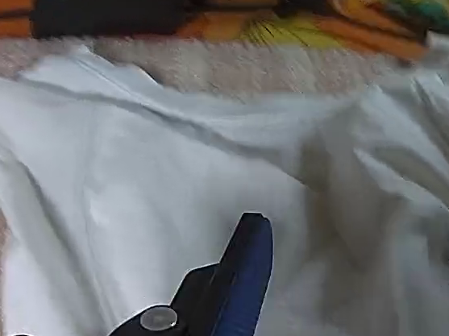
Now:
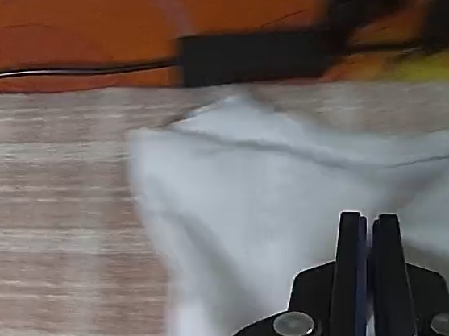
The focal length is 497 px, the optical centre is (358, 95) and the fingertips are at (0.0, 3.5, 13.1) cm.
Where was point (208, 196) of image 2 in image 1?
[46, 146]
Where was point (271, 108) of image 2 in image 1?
[117, 62]
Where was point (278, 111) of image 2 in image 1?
[124, 66]
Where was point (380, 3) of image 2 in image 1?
out of view
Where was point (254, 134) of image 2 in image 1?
[98, 87]
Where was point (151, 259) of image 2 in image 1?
out of view
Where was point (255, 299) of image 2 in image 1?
[87, 252]
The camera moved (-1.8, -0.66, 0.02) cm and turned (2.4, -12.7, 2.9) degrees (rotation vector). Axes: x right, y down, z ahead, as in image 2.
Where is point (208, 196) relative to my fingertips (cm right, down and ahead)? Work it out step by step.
Same point in image 1: (46, 146)
Lens distortion: too large to triangulate
Estimated depth ≈ 15.7 cm
Right of the camera ≈ -5.0 cm
Down from the camera ≈ 3.3 cm
From the fingertips = (right, down, depth) - fingertips = (-5.0, 3.3, 15.7) - (0.0, 3.5, 13.1) = (-5.0, -0.2, 2.6) cm
If I closed now, would that point be between the fingertips? no
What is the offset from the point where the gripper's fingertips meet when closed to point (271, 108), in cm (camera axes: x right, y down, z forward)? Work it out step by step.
Same point in image 1: (117, 62)
Lens distortion: too large to triangulate
Estimated depth ≈ 19.6 cm
Right of the camera = (x - centre x) * depth / focal length = (271 - 358) * 19.6 / 497 = -3.4 cm
Down from the camera = (y - centre y) * depth / focal length = (108 - 95) * 19.6 / 497 = 0.5 cm
From the fingertips = (right, down, depth) - fingertips = (-3.4, 0.5, 19.6) - (0.0, 3.5, 13.1) = (-3.4, -3.0, 6.5) cm
If I closed now, would that point be between the fingertips? no
